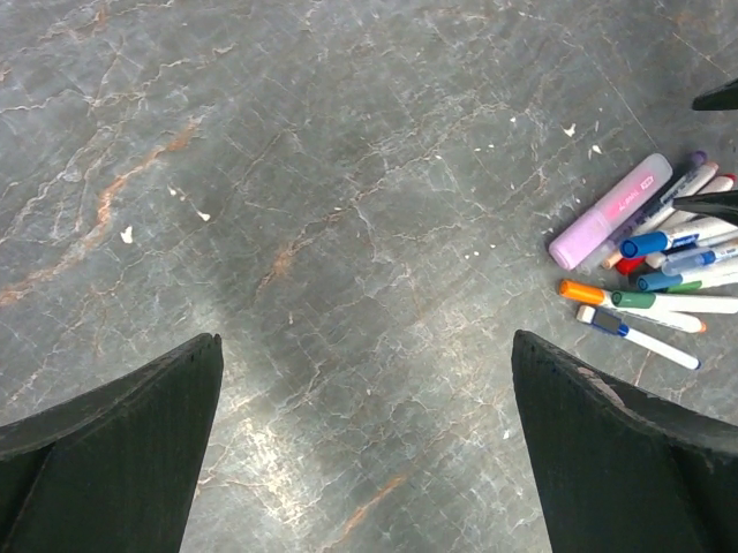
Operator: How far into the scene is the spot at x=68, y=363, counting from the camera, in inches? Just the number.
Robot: 11.8
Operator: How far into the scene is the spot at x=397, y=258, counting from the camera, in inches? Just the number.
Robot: 13.4
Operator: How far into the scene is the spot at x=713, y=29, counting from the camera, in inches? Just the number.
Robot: 15.4
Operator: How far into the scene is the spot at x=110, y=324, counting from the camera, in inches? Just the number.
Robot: 12.0
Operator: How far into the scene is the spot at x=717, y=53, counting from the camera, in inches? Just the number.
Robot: 15.4
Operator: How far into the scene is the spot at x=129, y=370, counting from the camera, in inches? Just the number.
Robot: 12.1
